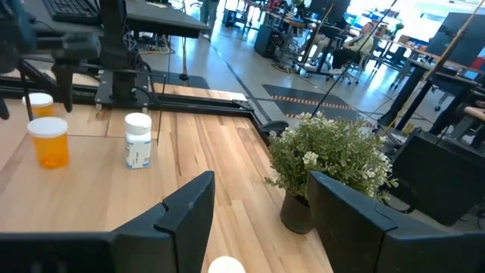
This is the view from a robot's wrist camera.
<question>Suppose a light puff of air blows the whitish medicine bottle at <137, 120> slightly toward the camera's right. Do the whitish medicine bottle at <137, 120> and the white cap at <48, 127> end up closer together or further apart?</question>
<answer>Further apart</answer>
<question>If the image were flipped left-to-right, on which side of the whitish medicine bottle at <137, 120> would the white cap at <48, 127> be, left or right?</question>
<answer>Right</answer>
